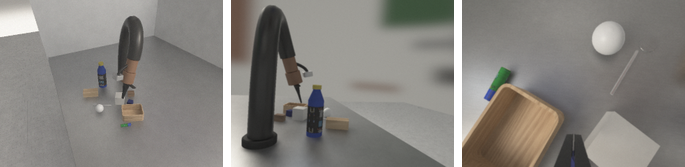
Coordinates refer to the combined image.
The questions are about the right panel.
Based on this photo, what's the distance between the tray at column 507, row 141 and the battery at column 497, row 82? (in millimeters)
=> 80
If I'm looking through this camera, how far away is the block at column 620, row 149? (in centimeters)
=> 12.3
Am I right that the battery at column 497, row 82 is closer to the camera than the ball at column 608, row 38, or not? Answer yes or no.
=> no
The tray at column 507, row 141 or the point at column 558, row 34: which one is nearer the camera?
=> tray at column 507, row 141
